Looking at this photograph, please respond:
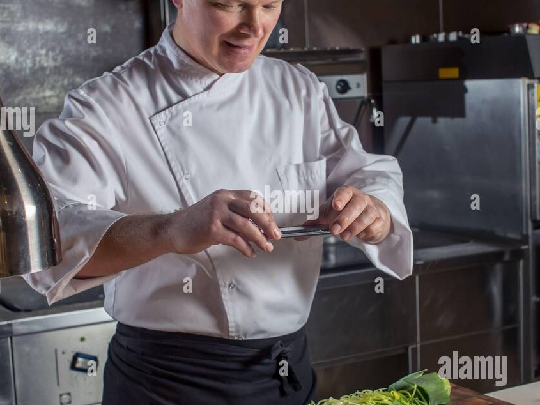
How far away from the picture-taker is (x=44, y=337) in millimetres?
2384

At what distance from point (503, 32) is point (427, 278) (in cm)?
143

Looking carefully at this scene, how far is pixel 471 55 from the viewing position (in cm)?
331

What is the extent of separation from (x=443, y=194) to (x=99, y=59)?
4.47 ft

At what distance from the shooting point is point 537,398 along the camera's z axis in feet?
5.54

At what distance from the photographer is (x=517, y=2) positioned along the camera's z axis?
402cm

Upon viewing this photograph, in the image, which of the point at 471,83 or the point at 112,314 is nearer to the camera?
the point at 112,314

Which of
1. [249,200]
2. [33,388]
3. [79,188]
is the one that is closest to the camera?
[249,200]

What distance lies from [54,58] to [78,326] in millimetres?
1070

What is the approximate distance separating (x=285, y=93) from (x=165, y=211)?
0.37 metres

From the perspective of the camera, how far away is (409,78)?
11.7 feet

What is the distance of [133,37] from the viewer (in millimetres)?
3215

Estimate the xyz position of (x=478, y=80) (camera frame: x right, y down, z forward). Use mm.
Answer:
(739, -434, 3305)

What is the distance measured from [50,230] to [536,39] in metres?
2.65

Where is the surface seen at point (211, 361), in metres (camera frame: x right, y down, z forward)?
(-0.11, 0.30, 1.76)

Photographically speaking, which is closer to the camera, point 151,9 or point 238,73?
point 238,73

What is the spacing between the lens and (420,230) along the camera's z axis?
3.58m

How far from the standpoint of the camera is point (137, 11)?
10.5 feet

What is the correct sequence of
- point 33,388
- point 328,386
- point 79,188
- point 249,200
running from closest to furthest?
1. point 249,200
2. point 79,188
3. point 33,388
4. point 328,386

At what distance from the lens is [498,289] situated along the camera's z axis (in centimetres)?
321

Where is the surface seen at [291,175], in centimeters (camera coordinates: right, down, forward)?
(4, -5, 189)

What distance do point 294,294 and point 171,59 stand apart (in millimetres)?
527
